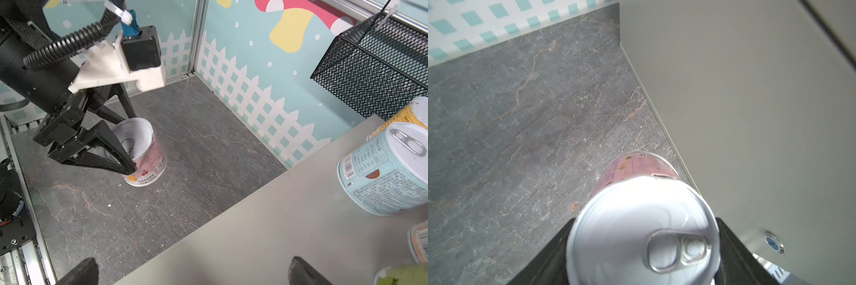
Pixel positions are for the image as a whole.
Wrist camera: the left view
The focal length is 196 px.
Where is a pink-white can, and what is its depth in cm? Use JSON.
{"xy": [146, 153], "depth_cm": 25.5}
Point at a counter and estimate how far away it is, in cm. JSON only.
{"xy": [220, 250], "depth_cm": 16.7}
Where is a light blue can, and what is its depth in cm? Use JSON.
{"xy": [402, 169], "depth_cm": 17.4}
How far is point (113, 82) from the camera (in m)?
0.188
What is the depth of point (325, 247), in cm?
18.4
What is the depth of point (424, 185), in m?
0.168
